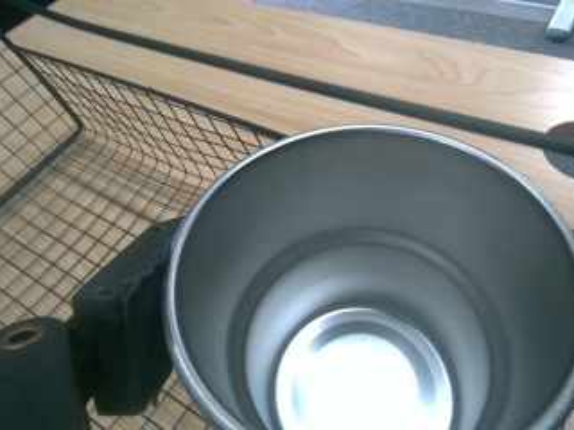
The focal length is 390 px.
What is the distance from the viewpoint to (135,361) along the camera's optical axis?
6.8 centimetres

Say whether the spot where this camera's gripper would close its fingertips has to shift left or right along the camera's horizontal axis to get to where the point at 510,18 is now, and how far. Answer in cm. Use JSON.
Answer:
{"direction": "right", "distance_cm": 80.4}

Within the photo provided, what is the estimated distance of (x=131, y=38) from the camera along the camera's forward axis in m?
0.151

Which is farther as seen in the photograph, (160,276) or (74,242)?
(74,242)

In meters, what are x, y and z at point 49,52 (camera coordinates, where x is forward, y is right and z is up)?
(0.401, -0.232, 0.159)

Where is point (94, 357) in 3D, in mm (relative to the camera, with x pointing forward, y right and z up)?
(67, -32, -24)

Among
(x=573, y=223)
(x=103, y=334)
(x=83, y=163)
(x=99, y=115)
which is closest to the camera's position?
(x=103, y=334)

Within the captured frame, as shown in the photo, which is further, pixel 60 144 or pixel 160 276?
pixel 60 144

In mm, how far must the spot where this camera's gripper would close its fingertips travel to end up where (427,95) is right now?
201

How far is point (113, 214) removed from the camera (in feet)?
0.856

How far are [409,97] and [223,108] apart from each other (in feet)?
0.453

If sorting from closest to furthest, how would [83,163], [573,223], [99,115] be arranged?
[573,223]
[83,163]
[99,115]

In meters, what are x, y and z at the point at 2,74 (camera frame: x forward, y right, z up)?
(0.395, -0.270, 0.135)

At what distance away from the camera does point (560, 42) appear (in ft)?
4.078

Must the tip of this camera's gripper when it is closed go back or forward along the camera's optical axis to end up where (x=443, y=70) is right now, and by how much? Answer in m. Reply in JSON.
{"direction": "forward", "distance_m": 0.171}

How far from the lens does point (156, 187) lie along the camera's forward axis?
0.875 ft

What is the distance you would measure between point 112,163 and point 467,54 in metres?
0.276

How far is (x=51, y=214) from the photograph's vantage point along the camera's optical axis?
0.893 ft

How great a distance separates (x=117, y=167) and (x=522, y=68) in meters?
0.299

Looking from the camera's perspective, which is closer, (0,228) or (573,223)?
(573,223)

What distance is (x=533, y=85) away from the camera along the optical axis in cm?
25.7

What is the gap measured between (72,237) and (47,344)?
0.723 feet

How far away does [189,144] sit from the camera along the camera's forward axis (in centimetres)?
28.3

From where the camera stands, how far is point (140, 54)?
366mm

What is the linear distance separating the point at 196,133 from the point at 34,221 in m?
0.120

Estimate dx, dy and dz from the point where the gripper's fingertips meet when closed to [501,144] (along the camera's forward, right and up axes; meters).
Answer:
(0.123, 0.116, 0.051)

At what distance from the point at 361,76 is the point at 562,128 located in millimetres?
143
